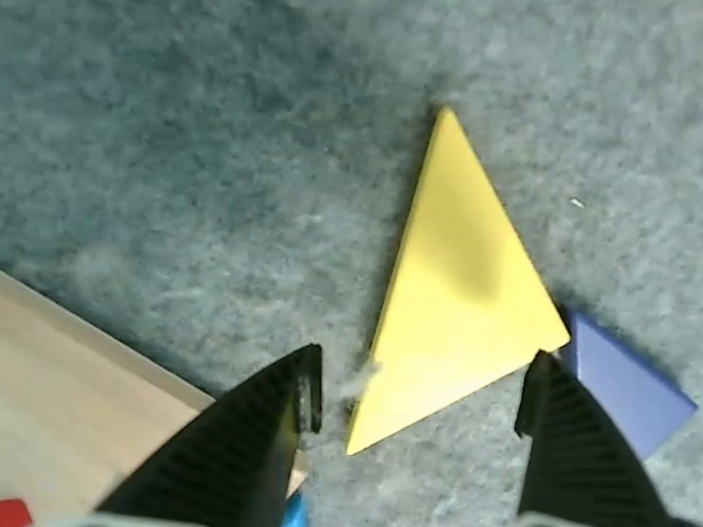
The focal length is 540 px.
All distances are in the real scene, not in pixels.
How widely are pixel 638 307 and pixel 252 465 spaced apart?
0.114m

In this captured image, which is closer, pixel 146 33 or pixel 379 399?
pixel 146 33

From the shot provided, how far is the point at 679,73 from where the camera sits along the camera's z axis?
0.132 metres

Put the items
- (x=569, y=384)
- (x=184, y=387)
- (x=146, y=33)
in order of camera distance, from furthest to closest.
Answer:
(x=184, y=387), (x=146, y=33), (x=569, y=384)

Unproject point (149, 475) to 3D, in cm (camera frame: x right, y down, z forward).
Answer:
(-3.1, 3.2, 8.3)

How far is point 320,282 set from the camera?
147 mm

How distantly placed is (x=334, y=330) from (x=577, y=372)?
0.067 metres

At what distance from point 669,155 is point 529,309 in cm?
5.3

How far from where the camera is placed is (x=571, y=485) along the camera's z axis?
0.273 ft

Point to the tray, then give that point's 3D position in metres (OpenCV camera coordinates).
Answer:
[69,382], at (-0.079, 0.033, 0.154)

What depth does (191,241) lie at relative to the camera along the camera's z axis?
144 mm

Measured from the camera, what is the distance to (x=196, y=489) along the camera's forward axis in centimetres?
8.2

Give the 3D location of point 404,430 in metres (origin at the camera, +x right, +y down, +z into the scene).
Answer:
(0.016, 0.049, 0.160)

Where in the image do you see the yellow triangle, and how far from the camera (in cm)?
(458, 285), 14.0 cm

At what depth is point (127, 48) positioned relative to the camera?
131 millimetres

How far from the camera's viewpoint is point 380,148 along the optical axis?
13.7 cm

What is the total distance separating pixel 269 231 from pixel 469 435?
0.084 meters

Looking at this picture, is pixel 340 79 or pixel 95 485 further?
pixel 95 485

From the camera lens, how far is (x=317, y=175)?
0.456 ft
